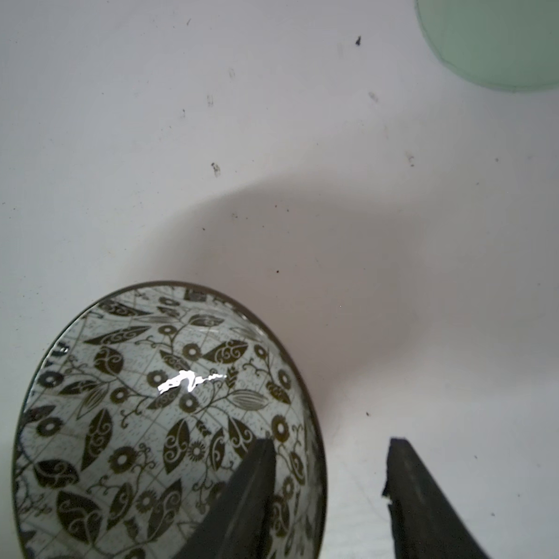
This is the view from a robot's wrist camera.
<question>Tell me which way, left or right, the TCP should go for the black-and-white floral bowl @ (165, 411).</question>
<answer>Left.</answer>
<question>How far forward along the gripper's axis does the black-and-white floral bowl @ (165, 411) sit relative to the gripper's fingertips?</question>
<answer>0.047 m.</answer>
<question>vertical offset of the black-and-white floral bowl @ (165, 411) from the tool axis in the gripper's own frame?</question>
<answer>0.036 m down.</answer>
